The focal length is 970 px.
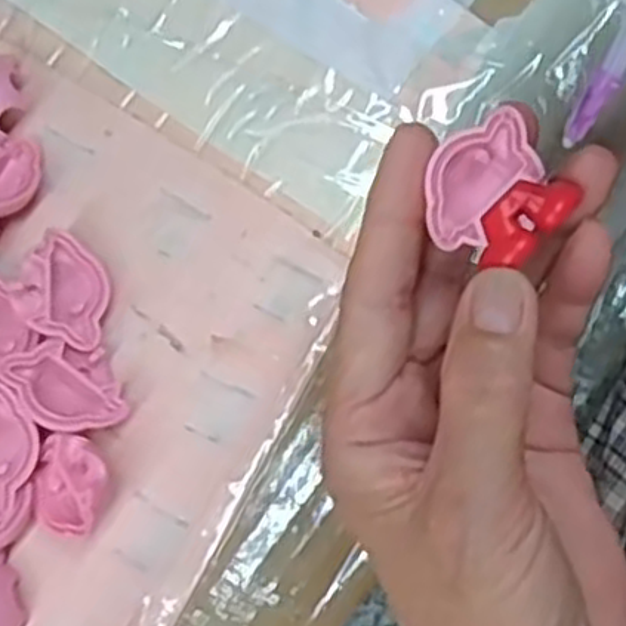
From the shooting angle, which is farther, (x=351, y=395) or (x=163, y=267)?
(x=163, y=267)

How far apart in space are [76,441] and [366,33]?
159 millimetres

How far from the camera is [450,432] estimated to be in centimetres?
21.6

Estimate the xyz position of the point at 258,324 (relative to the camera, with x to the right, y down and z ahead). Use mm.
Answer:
(-17, 4, 308)

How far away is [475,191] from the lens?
0.237 metres

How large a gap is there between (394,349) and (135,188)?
122 millimetres

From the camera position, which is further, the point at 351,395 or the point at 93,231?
the point at 93,231

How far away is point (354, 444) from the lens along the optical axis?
240mm

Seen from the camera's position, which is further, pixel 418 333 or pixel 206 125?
pixel 206 125

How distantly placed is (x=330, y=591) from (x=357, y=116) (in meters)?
0.149

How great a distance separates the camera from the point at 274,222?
1.026 ft

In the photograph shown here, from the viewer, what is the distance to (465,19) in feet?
1.043

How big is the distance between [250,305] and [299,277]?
0.018 m

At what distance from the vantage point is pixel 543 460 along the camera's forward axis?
260 millimetres

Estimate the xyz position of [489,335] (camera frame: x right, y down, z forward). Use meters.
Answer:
(0.040, 0.005, 0.217)

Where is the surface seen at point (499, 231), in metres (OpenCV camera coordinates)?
(0.044, -0.019, 0.225)

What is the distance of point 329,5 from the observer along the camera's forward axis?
1.052 ft

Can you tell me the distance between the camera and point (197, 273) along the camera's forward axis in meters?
0.313

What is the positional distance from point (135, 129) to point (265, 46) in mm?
51

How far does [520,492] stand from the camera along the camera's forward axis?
21.6cm

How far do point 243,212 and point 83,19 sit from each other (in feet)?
0.289
